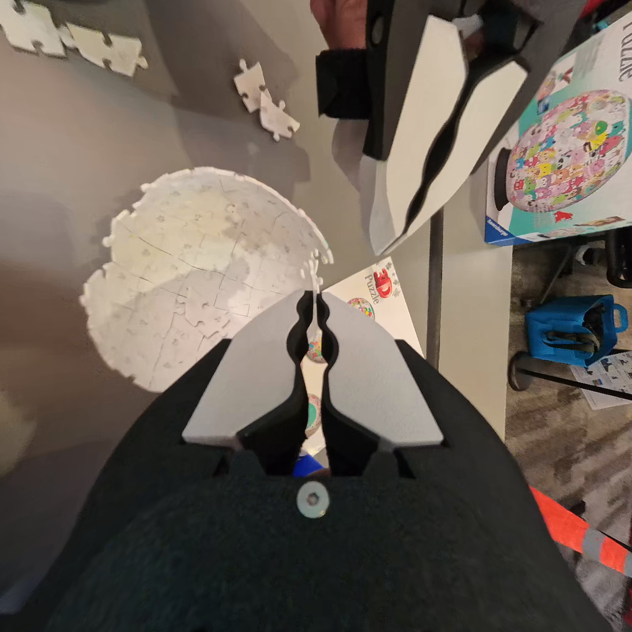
Given 93 mm, is the puzzle shell at (191, 273) nearer the camera than that?
[A] No [B] Yes

[A] No

Depth of the puzzle box at (564, 143) from the viewer?
[A] 204 mm [B] 297 mm [C] 431 mm

[B] 297 mm

Let me know the depth of the point at (479, 403).
[A] 734 mm [B] 391 mm [C] 2583 mm [D] 1377 mm

[B] 391 mm

How far away does the point at (448, 391) sit from the point where this was shot?
[A] 147 mm [B] 76 mm

[B] 76 mm

What depth does the camera see the point at (261, 10) at?
[A] 107 mm [B] 51 mm [C] 228 mm

[C] 228 mm

